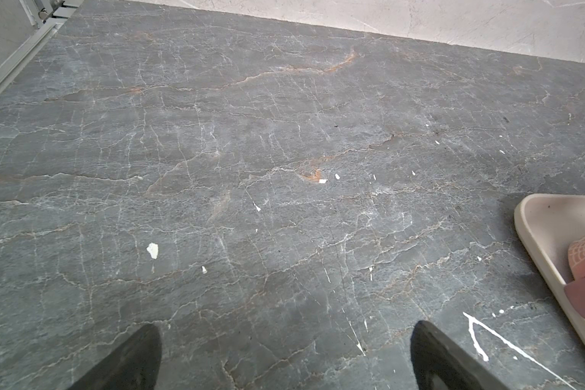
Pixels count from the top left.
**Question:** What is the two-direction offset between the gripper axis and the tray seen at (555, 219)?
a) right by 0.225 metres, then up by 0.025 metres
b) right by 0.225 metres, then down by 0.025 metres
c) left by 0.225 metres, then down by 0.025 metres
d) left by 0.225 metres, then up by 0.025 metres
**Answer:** b

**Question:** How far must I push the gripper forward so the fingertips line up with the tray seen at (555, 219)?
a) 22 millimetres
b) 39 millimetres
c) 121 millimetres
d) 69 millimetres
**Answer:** c

